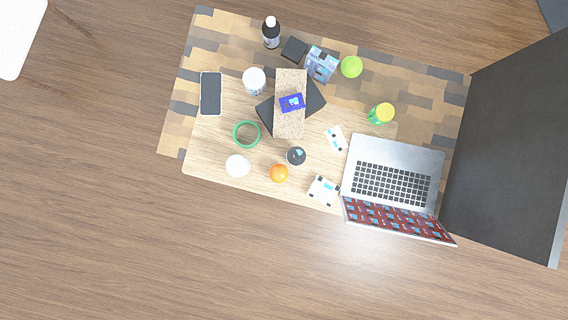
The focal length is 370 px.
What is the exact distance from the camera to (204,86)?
1.287 metres

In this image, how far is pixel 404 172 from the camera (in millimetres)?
1292

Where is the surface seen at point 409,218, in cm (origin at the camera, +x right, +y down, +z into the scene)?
(40.7, 19.0, 120.8)

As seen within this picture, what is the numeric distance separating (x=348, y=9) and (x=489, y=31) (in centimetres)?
87.7

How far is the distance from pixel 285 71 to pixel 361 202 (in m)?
0.500

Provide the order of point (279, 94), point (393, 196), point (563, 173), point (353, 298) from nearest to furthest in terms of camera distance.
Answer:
point (563, 173)
point (279, 94)
point (393, 196)
point (353, 298)

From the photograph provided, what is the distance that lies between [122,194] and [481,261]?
217.4cm

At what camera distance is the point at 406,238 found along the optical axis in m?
2.226

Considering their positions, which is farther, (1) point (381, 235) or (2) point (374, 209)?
(1) point (381, 235)

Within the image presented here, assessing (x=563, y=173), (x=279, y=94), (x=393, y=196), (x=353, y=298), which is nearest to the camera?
(x=563, y=173)

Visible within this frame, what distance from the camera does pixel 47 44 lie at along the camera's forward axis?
7.236ft

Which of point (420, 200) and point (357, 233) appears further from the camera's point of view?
point (357, 233)

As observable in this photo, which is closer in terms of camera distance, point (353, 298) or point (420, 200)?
point (420, 200)

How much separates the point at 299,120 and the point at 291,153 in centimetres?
12.6

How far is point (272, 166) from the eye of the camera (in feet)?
4.109

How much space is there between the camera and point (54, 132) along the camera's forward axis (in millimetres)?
2192

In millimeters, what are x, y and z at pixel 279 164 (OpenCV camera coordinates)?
(-16, 14, 1251)

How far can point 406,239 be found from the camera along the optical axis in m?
2.226

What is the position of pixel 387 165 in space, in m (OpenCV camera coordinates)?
(0.358, 0.019, 1.291)

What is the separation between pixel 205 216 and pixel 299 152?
4.245ft

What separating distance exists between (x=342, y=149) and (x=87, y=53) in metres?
1.750

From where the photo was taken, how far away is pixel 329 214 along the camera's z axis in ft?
7.278

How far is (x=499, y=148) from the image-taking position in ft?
3.432
